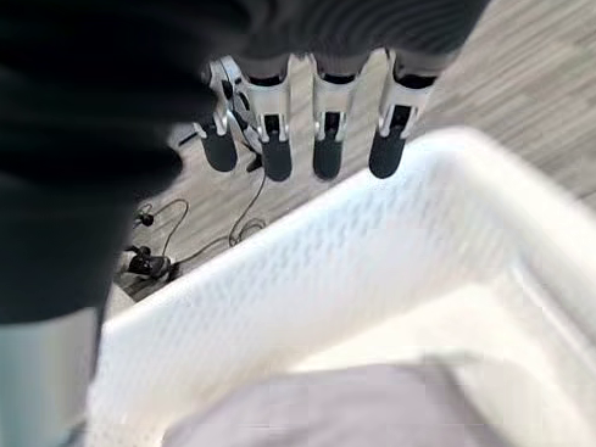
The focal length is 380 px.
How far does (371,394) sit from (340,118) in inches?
7.34

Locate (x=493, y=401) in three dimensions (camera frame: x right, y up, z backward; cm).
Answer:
(11.6, -10.6, -23.1)

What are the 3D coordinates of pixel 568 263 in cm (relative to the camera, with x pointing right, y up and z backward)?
(13.1, -2.0, -19.0)

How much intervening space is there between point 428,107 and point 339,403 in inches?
36.94

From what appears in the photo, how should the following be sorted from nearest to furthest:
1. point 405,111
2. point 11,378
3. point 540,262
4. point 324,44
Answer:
point 11,378, point 324,44, point 405,111, point 540,262

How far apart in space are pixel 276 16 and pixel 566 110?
0.947 metres

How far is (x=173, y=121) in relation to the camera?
0.065 m

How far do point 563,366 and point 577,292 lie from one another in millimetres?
53

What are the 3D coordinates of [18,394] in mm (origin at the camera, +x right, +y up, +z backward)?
(-45, -27, -61)

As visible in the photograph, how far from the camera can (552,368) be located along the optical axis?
22.4 cm

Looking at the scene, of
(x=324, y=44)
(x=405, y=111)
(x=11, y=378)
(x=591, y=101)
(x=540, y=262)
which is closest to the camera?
(x=11, y=378)

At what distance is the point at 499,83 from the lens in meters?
0.959

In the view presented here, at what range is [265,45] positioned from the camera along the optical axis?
84 millimetres

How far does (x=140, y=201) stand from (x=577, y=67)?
108.4cm

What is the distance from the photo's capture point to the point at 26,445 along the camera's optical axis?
63 mm

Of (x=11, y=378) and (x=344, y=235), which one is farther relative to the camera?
(x=344, y=235)

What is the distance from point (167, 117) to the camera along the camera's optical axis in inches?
2.44

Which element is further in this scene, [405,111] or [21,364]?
[405,111]

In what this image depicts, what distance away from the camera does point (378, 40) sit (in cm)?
8.7

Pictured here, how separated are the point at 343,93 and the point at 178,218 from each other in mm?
1233

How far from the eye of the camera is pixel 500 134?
86.2cm

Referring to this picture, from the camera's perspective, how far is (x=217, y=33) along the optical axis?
0.205 ft
